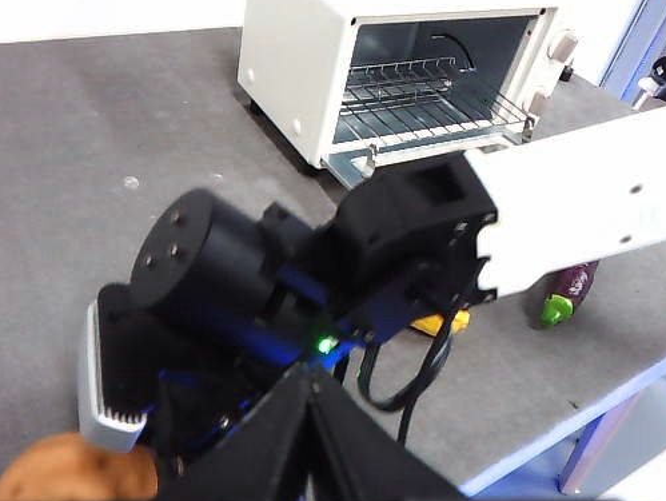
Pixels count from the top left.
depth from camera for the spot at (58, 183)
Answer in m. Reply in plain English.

The range from the camera to the spot at (58, 183) is 0.606 m.

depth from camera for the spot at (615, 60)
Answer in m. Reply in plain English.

The range from the camera to the spot at (615, 60) is 1.734 m.

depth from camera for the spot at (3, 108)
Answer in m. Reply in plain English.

The range from the camera to the spot at (3, 108) is 0.680 m.

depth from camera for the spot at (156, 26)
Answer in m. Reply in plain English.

The range from the camera to the spot at (156, 26) is 0.913 m.

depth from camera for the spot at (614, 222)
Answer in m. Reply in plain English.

The range from the camera to the spot at (614, 222) is 0.308 m.

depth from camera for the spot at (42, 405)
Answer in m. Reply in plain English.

The range from the camera to the spot at (42, 405) is 0.426 m.

